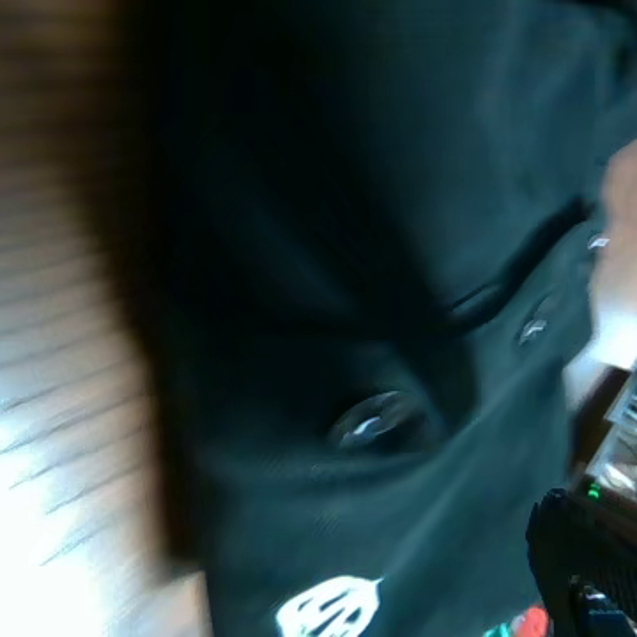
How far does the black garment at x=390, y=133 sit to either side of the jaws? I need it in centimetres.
Roughly 2.0 centimetres to the right for the black garment at x=390, y=133.

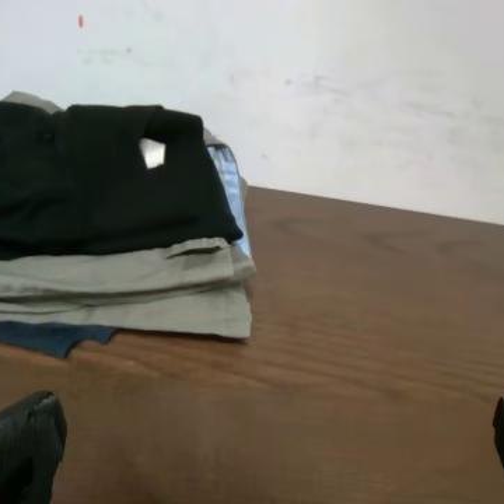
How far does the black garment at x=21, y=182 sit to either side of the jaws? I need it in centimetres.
Roughly 18.3 centimetres to the left for the black garment at x=21, y=182.

